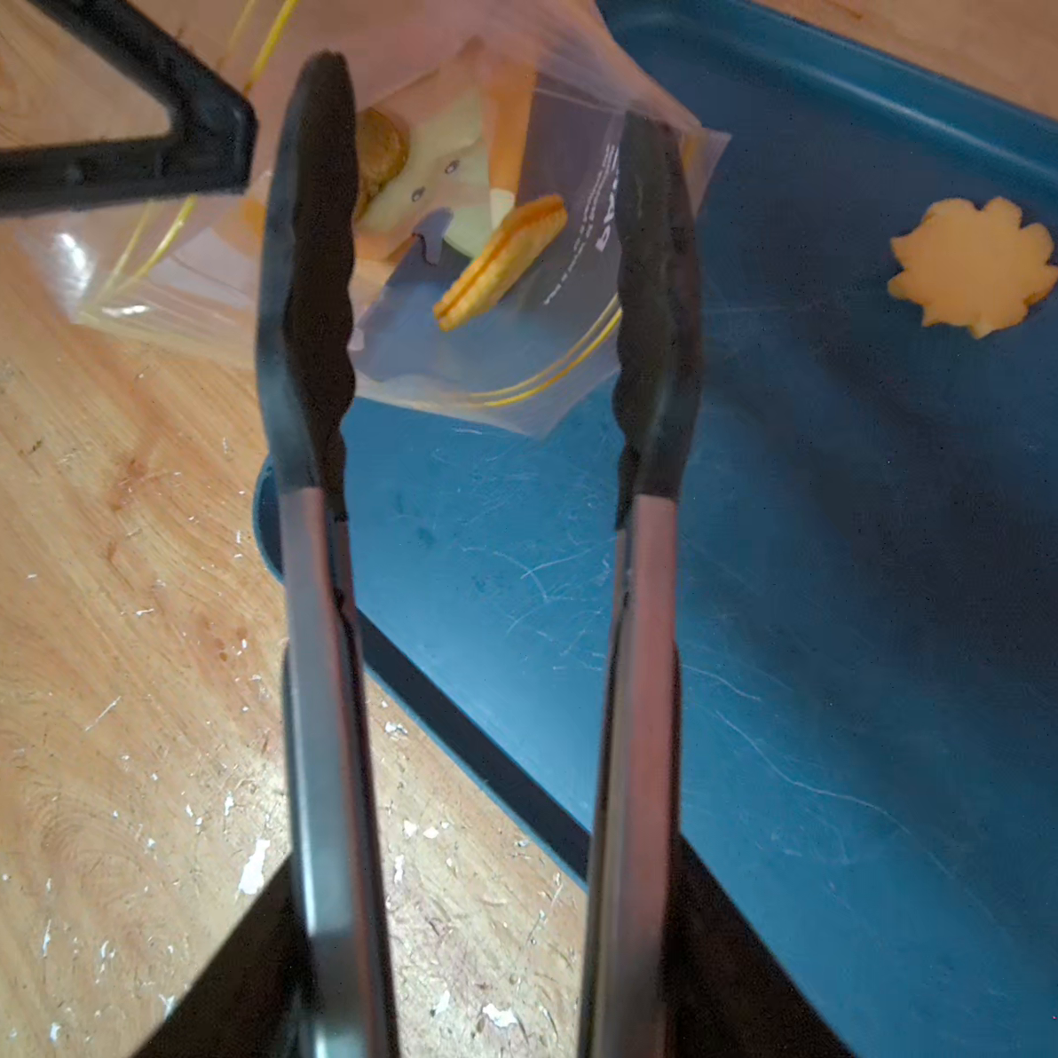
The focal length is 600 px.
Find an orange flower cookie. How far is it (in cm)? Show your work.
Location: (975, 264)
Edges: (923, 218), (1025, 316)
Span in the image = √((1025 - 923)² + (316 - 218)²) = 141 px
Actual span ≈ 4.3 cm
Distance from the camera = focal length × actual span / span in the image = 600 × 4.3 / 141 = 18.3 cm
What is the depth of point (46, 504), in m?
0.28
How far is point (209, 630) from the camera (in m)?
0.25
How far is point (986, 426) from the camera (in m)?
0.19
